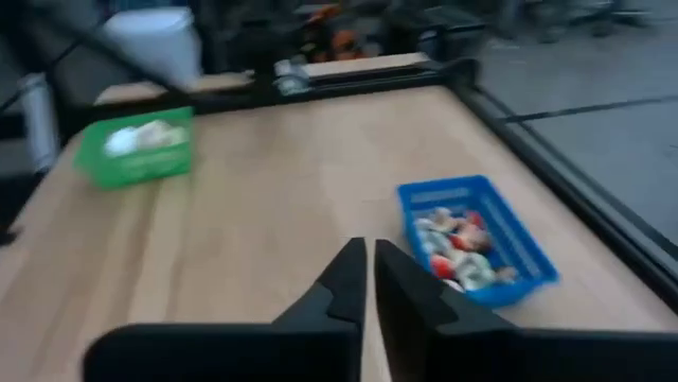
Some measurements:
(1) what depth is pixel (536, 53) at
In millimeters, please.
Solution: 3039 millimeters
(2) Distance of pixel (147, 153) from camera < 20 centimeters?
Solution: no
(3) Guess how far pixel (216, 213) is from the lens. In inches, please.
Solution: 18.0 inches
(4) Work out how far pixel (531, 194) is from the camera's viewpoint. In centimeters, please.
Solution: 46.9 centimeters
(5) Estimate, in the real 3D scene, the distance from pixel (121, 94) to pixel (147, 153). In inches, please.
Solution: 13.4 inches
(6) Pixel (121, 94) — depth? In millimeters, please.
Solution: 716 millimeters
